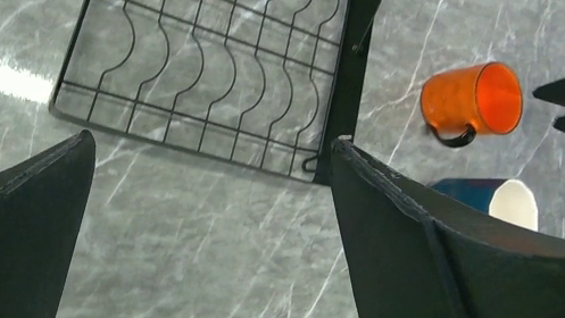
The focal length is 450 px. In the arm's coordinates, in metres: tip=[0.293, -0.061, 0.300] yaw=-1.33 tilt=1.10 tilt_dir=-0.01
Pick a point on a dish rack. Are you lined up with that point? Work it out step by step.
Dish rack: at (219, 44)
Going straight down, the gripper lands at: (83, 157)
Offset right in the image ≈ 0.132 m
Offset up in the image ≈ 0.121 m
Image right, in the arm's axes = (cos(yaw), sin(yaw)) = (cos(-1.33), sin(-1.33)) = (0.238, -0.971)
Image up, in the arm's axes = (-sin(yaw), cos(yaw)) = (0.971, 0.238)
Move = offset right × image right + offset up × image up = 0.132 × (0.238, -0.971) + 0.121 × (0.971, 0.238) = (0.149, -0.099) m
New position = tip + move = (0.293, -0.061) + (0.149, -0.099) = (0.442, -0.160) m
Length of the move = √(0.149² + (-0.099)²) = 0.179 m
Lined up (within 0.02 m)? 0.179 ≥ 0.02, so no
